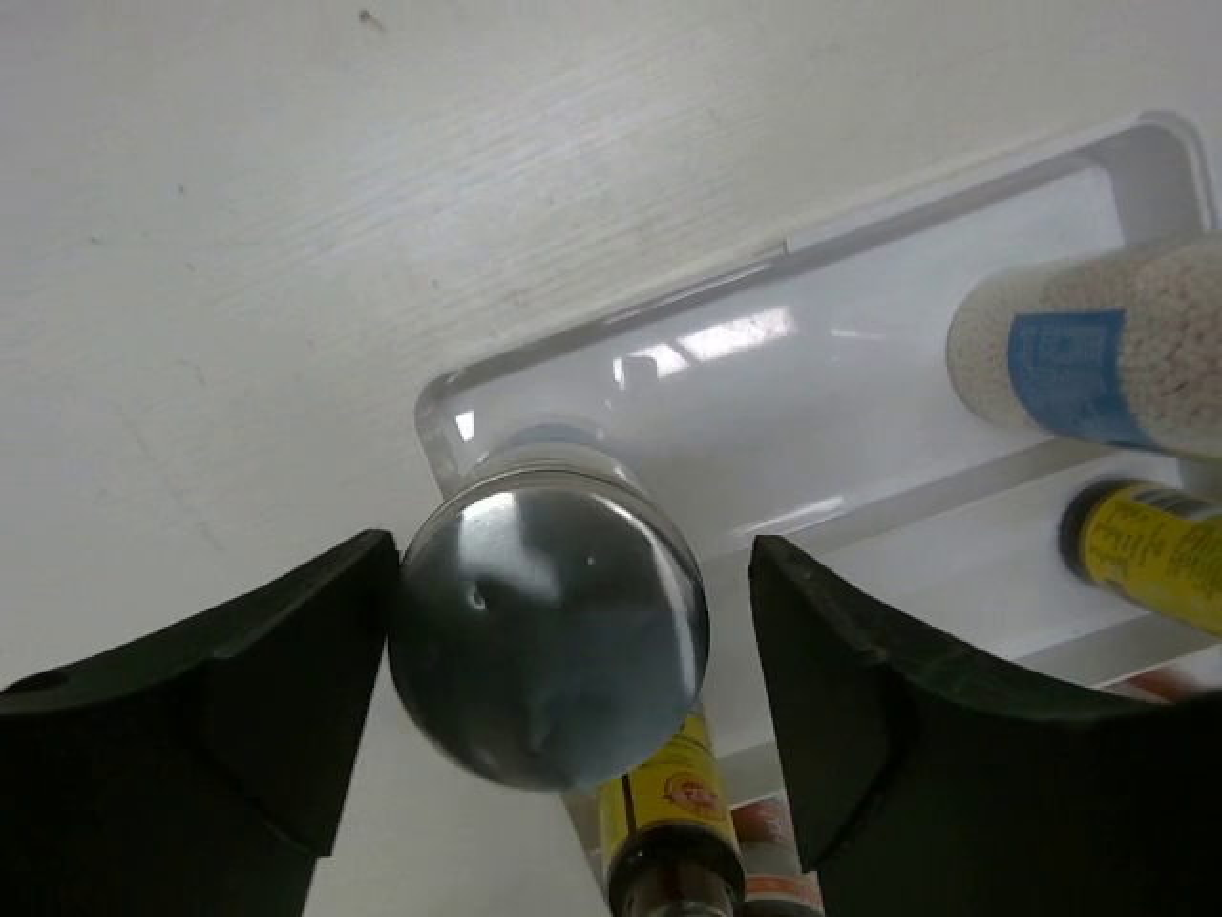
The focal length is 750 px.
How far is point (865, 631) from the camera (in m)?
0.093
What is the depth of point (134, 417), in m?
0.276
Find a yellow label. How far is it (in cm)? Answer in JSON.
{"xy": [1152, 539], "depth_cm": 24.3}
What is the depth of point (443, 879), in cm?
31.3
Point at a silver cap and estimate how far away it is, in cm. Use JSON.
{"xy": [548, 629], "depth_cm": 12.6}
